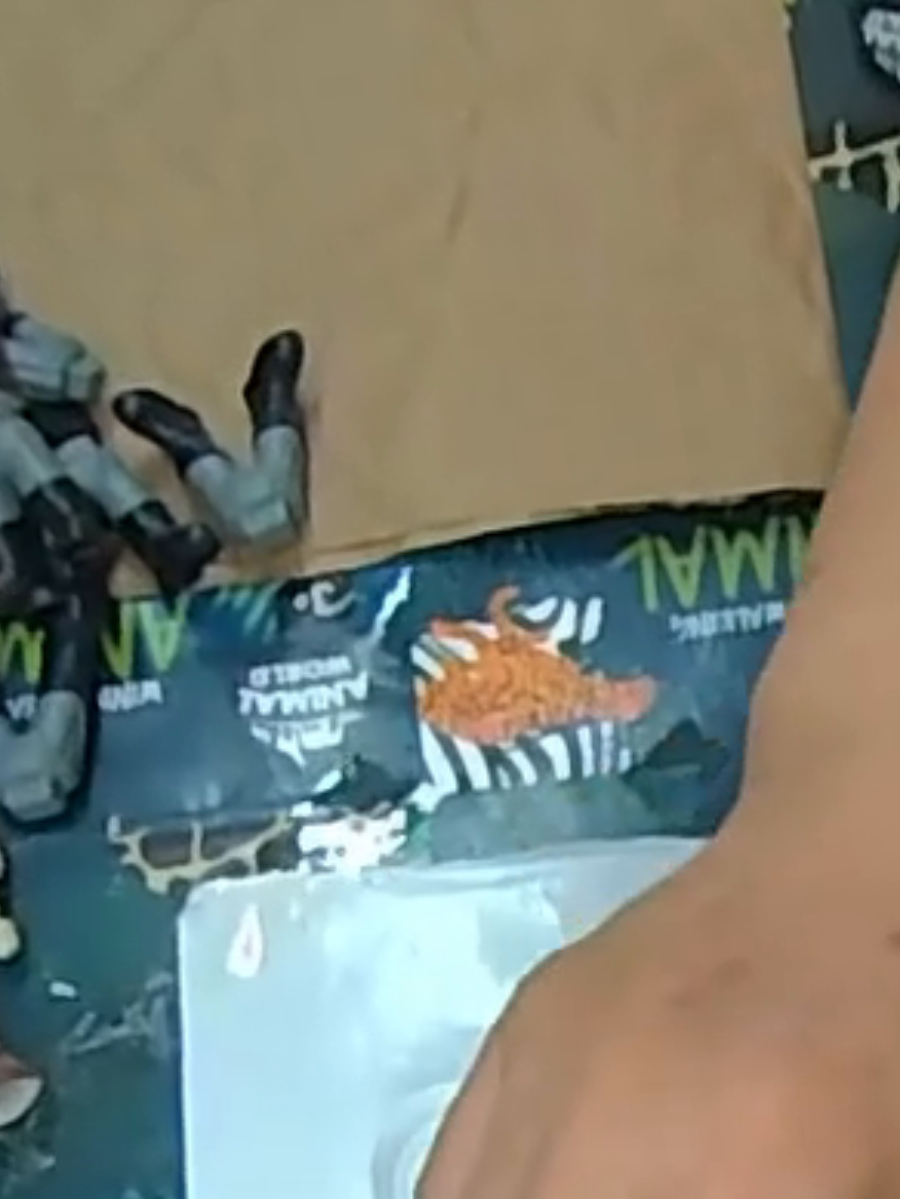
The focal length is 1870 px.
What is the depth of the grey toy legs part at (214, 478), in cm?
37.4
